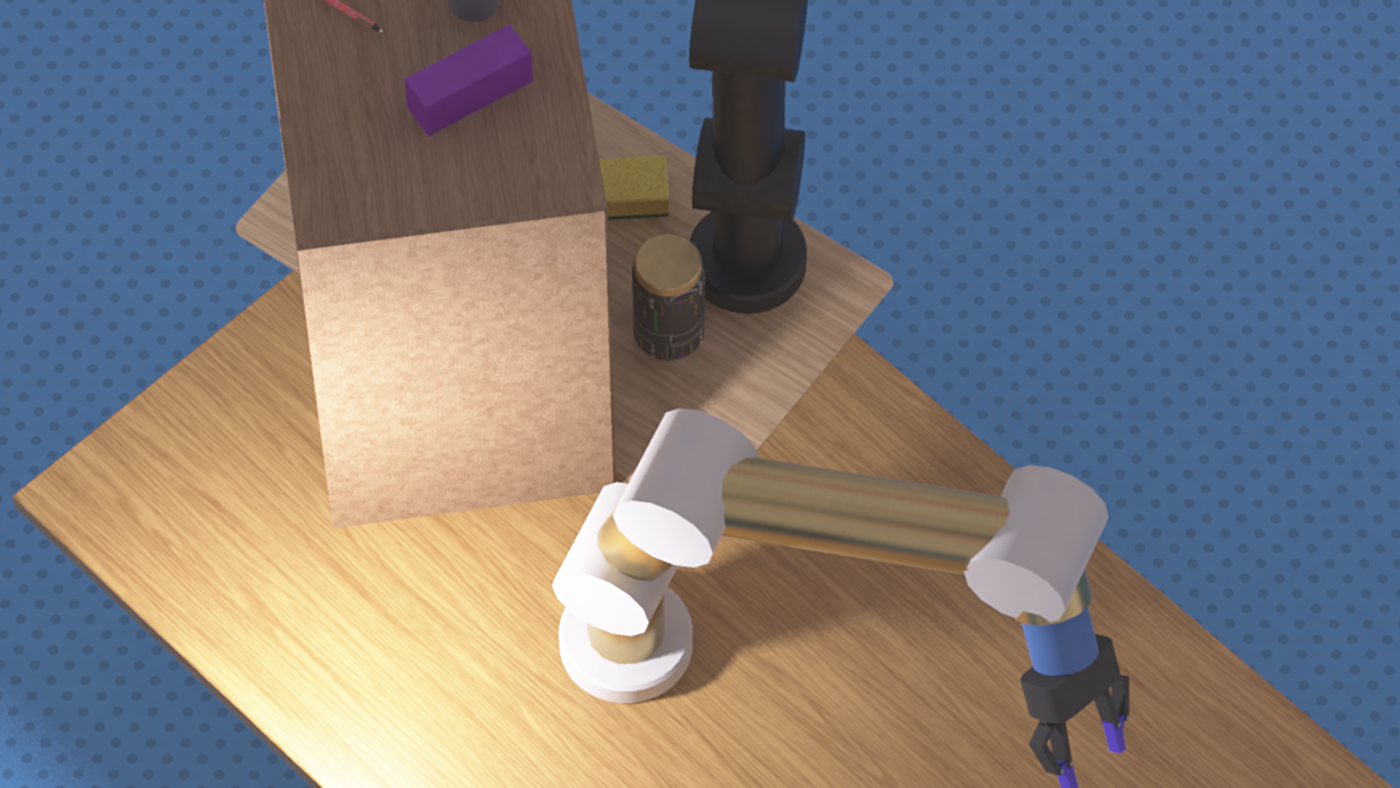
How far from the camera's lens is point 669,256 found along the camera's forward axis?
5.46m

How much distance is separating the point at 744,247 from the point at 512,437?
36.9cm

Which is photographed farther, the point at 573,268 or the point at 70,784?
the point at 70,784

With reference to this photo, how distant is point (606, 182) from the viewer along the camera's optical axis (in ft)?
18.50

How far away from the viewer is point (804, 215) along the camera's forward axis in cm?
645.5

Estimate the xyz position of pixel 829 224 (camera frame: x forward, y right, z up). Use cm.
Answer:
(644.8, 16.6, 21.8)

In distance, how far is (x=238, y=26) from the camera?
21.684 feet

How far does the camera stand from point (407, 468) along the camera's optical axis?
17.609ft

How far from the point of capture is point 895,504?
5.00 m

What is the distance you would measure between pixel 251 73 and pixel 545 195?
5.366ft

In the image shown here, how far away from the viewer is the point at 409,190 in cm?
501.2

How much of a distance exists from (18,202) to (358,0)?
4.738 ft

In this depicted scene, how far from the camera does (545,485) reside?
5.44 metres

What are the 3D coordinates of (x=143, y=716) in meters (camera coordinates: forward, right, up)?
(6.083, -0.674, -0.390)

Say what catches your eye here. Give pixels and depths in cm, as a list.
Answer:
- block (469, 80): 501.5 cm

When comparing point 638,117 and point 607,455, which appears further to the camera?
point 638,117

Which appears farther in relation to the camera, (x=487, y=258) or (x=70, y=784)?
(x=70, y=784)

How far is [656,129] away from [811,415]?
1079 millimetres
